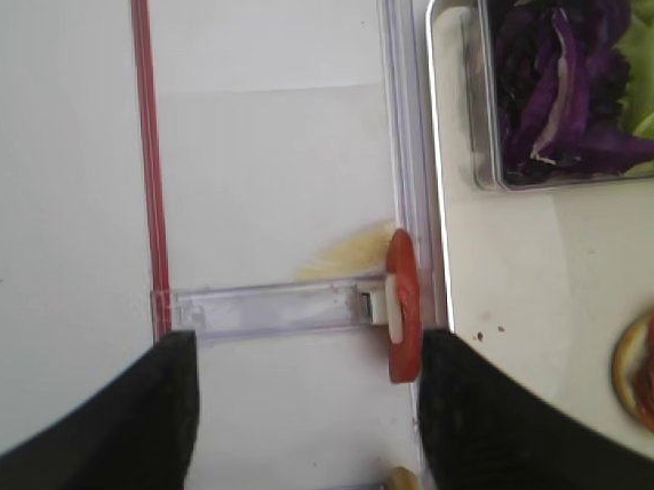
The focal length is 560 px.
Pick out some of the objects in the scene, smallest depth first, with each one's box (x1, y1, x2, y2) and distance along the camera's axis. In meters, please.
tomato slice: [386, 228, 422, 384]; 0.325 m
yellow food slice: [296, 222, 396, 281]; 0.376 m

